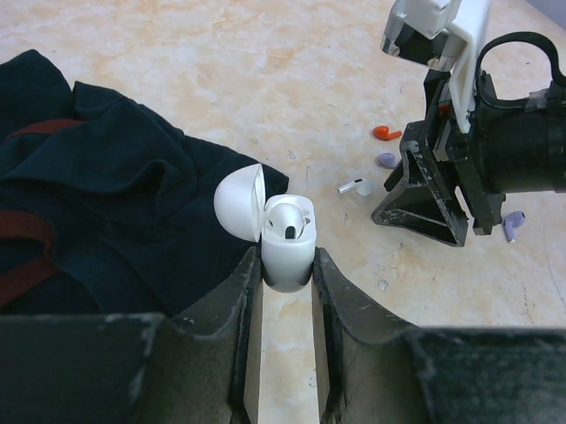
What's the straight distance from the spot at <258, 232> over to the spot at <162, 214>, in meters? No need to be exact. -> 0.12
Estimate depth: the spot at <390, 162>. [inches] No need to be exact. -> 13
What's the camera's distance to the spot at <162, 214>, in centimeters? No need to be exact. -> 22
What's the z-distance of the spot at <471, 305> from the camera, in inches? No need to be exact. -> 11
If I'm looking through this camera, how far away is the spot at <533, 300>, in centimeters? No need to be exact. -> 30
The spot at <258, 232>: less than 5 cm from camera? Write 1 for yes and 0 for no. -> 0
